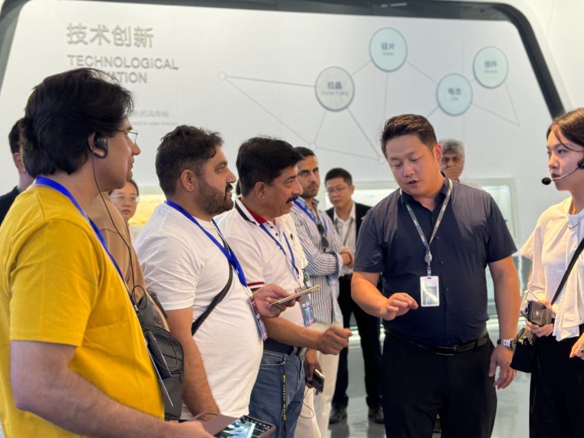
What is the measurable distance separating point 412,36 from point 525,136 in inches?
71.6

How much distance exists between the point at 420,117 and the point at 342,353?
2.44 meters

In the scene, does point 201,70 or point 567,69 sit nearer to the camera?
point 201,70

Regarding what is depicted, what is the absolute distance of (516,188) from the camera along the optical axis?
21.0ft

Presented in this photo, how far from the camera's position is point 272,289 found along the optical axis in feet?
6.47

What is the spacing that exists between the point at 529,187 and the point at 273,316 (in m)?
5.39

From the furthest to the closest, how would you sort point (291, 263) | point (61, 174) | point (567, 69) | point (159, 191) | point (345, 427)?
1. point (567, 69)
2. point (159, 191)
3. point (345, 427)
4. point (291, 263)
5. point (61, 174)

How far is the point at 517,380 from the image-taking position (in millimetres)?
4588

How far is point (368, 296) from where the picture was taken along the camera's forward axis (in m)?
2.10

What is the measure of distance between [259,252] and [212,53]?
3.77m

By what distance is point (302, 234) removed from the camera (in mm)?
3365

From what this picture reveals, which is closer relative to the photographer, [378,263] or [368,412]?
[378,263]

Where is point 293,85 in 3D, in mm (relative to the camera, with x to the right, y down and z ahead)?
(17, -1401, 5717)

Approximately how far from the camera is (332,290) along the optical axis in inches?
134

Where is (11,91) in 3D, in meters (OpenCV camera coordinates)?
(-2.49, -1.13, 4.92)

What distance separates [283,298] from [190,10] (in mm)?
4311

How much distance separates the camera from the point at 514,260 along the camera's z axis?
6.34 metres

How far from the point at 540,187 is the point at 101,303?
6408mm

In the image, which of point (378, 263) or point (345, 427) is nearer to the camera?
point (378, 263)

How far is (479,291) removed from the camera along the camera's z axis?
6.93ft

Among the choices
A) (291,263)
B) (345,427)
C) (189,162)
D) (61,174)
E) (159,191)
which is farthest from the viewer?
(159,191)

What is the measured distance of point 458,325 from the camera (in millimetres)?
2048

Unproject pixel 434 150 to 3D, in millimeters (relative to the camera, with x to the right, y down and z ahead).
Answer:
(575, -276, 2179)
